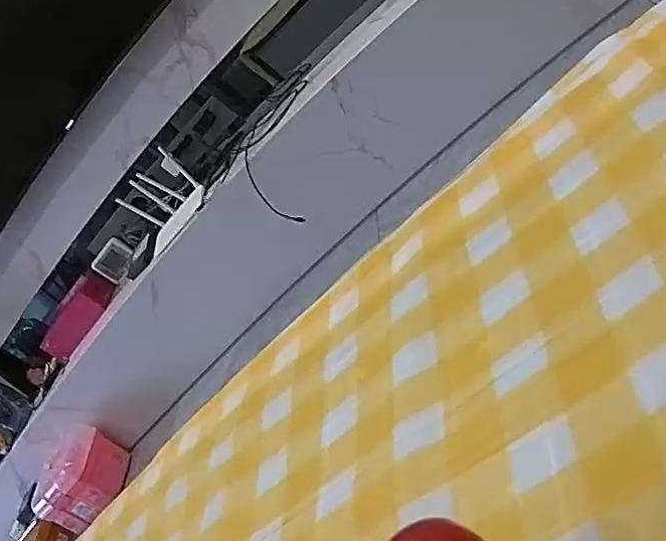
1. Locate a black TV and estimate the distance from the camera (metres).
[9, 23], 1.69 m
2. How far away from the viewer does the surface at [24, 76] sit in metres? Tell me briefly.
It's about 1.76 m away.
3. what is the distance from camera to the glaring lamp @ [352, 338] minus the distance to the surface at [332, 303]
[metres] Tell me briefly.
I don't see any glaring lamp in this image.
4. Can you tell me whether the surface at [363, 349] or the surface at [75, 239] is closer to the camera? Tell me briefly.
The surface at [363, 349] is nearer.
